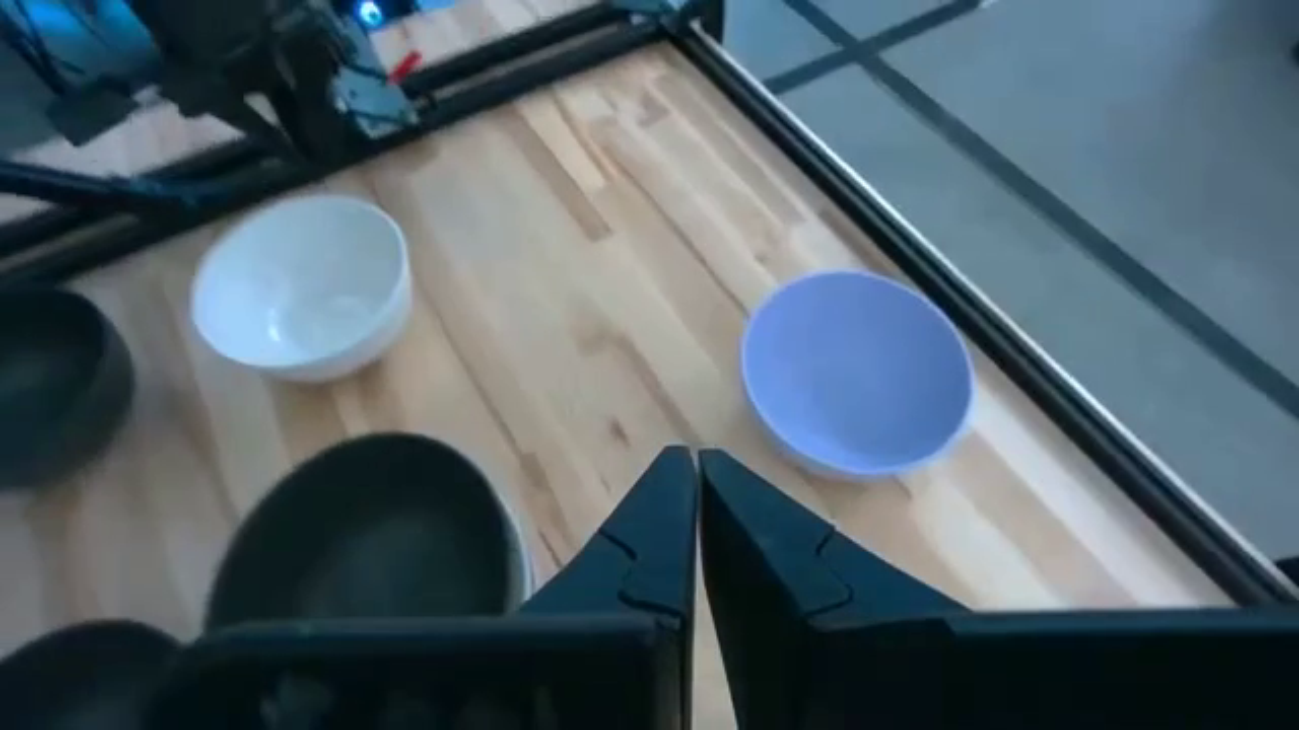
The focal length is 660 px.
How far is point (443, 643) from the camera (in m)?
0.034
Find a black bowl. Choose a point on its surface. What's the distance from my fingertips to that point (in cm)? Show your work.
Where the fingertips would meet: pixel (712, 475), depth ≈ 10.9 cm
Black bowl: pixel (65, 357), depth ≈ 48.3 cm
Ahead = object depth - fingertip depth = 48.3 - 10.9 = 37.4 cm
Right of the fingertips ≈ -44.2 cm
Down from the fingertips ≈ -2.2 cm
Total distance = √(ahead² + right² + down²) = √(37.4² + (-44.2)² + (-2.2)²) = 57.9 cm
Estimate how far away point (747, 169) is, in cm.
61.8
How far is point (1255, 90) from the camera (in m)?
1.964
